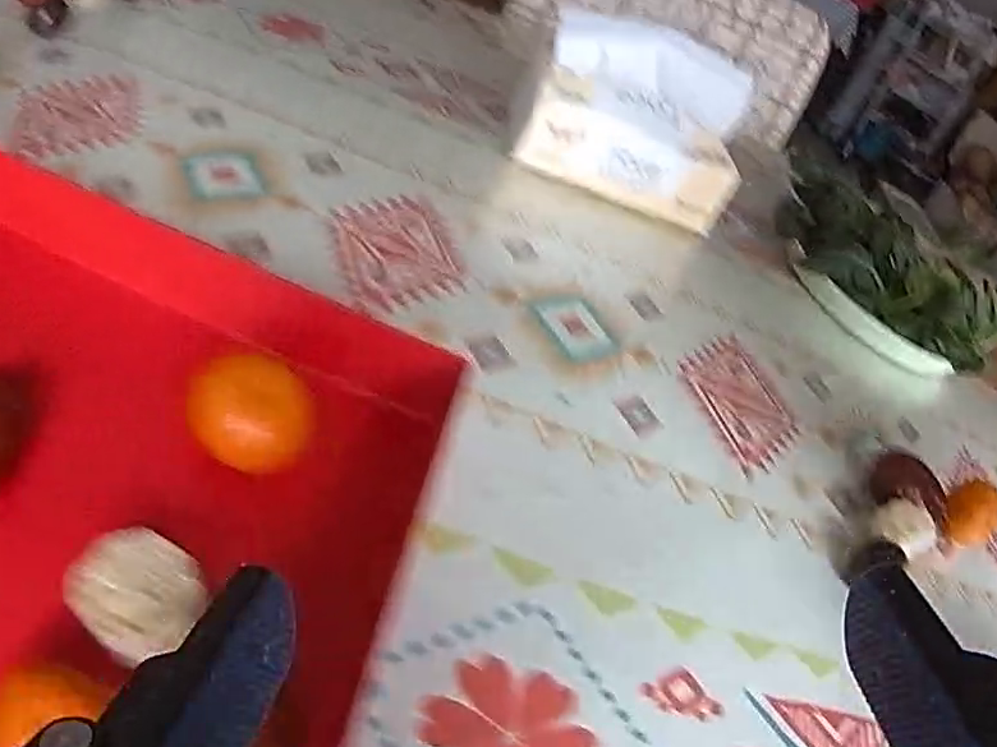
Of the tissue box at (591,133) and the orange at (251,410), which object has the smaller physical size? the orange
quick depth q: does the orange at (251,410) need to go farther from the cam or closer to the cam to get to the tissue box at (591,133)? farther
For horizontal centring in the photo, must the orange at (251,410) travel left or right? right
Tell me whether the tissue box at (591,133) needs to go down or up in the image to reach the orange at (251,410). down
